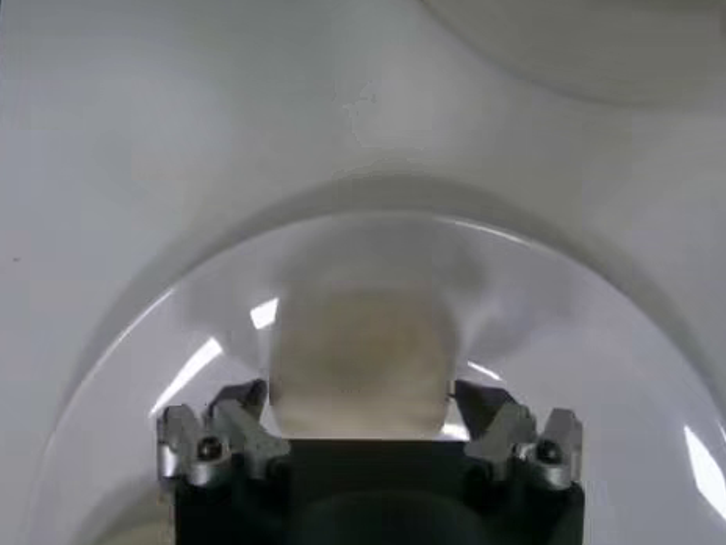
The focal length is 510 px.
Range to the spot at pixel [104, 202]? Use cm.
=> 24.5 centimeters
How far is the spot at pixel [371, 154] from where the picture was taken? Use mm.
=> 251 millimeters
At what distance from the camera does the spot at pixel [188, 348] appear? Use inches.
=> 8.9 inches
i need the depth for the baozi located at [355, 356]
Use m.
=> 0.234 meters
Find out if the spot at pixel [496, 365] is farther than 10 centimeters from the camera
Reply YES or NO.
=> YES
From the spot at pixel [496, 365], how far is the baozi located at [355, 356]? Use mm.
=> 65 millimeters
